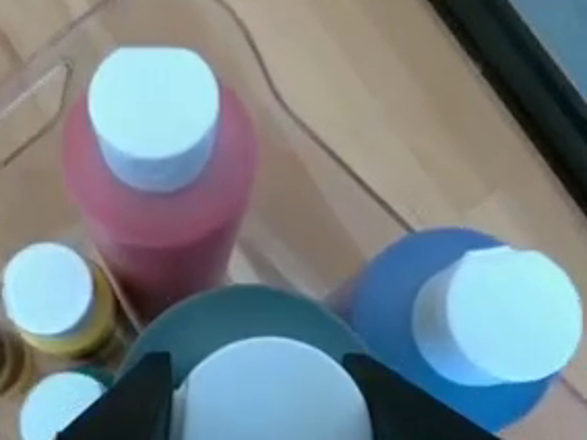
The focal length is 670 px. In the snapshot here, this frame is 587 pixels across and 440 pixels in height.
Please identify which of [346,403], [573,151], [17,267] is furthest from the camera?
[573,151]

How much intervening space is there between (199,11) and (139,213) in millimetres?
206

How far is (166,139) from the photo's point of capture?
0.14 meters

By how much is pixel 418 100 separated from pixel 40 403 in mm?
231

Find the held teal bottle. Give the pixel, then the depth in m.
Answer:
(255, 430), 0.085 m

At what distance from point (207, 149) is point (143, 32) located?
0.20 m

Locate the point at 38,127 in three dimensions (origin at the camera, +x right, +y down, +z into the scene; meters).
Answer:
(-0.119, -0.044, 0.305)

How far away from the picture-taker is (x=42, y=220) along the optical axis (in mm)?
293

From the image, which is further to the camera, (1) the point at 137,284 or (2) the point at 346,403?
(1) the point at 137,284

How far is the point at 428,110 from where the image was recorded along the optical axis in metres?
0.34

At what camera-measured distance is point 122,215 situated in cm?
15.5

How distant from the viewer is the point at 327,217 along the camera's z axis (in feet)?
1.03

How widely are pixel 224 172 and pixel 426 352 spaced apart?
2.38 inches

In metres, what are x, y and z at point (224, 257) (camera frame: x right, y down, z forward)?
(-0.021, 0.011, 0.198)

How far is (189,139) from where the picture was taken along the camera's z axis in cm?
13.6

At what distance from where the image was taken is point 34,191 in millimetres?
296

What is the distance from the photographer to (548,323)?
0.14 meters

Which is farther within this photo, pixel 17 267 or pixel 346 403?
pixel 17 267
